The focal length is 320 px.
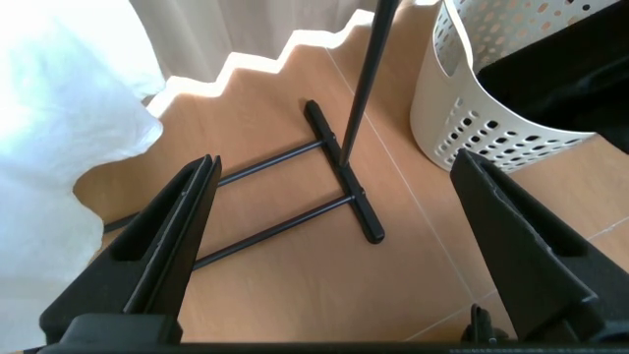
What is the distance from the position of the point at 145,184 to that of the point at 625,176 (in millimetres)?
1227

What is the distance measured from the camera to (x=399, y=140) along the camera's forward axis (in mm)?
859

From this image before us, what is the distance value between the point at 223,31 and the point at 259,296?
648 mm

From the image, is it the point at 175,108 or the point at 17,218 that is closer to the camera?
the point at 17,218

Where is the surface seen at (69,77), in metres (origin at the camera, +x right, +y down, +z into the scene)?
(-0.273, -0.112, 0.362)

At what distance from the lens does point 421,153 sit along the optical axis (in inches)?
33.24

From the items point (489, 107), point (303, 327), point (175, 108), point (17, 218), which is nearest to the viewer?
point (17, 218)

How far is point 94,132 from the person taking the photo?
41.5cm

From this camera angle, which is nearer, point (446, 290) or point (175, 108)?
point (446, 290)

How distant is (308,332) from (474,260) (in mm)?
417

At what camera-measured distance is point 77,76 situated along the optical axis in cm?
36.7

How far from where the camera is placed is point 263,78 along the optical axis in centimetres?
92.5

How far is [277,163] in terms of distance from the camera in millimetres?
833

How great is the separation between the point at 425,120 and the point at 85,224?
0.67 m

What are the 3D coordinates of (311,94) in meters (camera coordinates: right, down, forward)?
(0.000, -0.230, 0.908)

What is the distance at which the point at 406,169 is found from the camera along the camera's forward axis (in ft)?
2.72

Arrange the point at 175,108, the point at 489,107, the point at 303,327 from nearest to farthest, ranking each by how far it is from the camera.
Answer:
the point at 489,107, the point at 303,327, the point at 175,108

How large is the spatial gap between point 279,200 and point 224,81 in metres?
0.38

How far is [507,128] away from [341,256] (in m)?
0.43

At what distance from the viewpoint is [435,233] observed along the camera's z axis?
772 millimetres

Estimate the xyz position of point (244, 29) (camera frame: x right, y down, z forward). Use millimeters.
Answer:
(-170, -377, 821)

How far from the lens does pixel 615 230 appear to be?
771 mm
